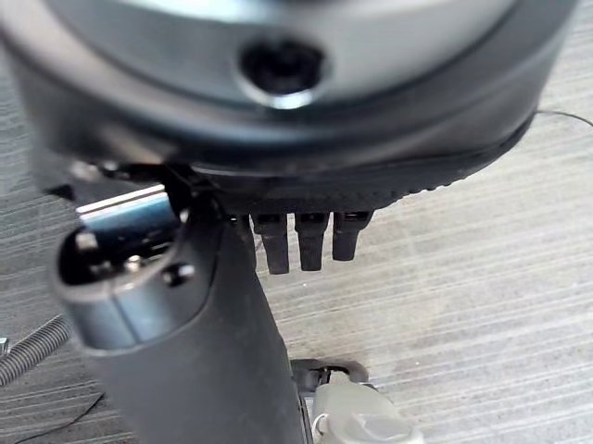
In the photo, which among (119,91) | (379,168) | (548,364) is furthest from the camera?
(548,364)

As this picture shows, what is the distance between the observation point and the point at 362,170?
65mm

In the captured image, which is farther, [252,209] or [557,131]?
[557,131]

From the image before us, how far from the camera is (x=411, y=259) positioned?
24.40 inches

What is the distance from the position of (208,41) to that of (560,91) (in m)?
0.925

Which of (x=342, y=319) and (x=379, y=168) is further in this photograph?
(x=342, y=319)

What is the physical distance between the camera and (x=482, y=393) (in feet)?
1.807

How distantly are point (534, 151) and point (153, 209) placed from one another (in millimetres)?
825

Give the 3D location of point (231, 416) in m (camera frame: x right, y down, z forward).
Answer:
(-0.016, 0.046, 0.069)

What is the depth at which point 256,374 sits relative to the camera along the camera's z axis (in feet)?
0.239

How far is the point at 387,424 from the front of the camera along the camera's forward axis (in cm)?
29.5

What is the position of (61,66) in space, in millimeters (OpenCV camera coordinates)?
(-35, -25, 42)

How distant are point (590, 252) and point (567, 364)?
0.234 metres

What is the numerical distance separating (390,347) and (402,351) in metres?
0.025

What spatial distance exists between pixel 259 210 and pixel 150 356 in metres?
0.046

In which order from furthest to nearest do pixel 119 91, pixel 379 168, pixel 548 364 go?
pixel 548 364 → pixel 379 168 → pixel 119 91

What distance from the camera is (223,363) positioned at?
0.208ft

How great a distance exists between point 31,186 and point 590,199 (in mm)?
1472

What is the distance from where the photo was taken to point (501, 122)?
2.40 inches

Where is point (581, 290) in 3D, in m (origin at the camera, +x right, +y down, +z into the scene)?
(0.577, 0.118, 0.557)

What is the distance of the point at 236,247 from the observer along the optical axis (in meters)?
0.071

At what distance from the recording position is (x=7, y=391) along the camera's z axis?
0.712m

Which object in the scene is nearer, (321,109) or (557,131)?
(321,109)
